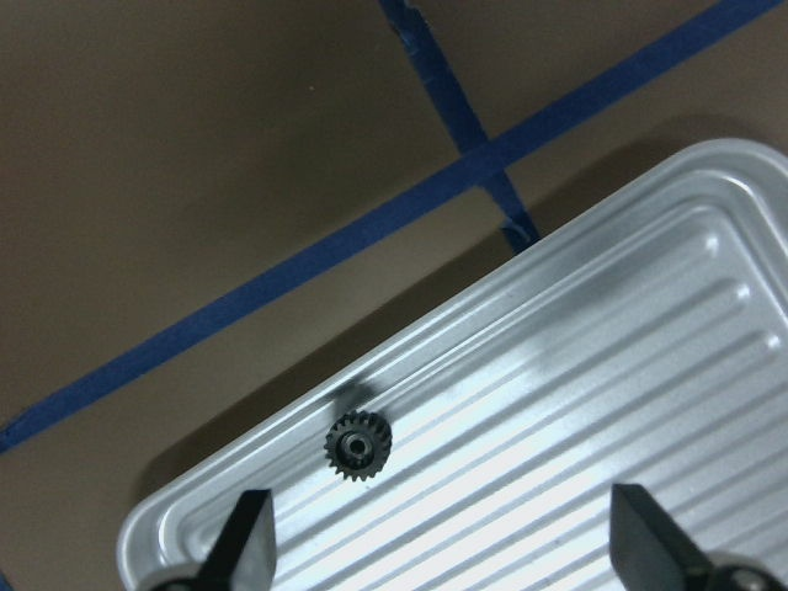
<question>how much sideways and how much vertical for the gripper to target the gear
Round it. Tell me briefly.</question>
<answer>It needs 1 inch to the left and 0 inches up.</answer>
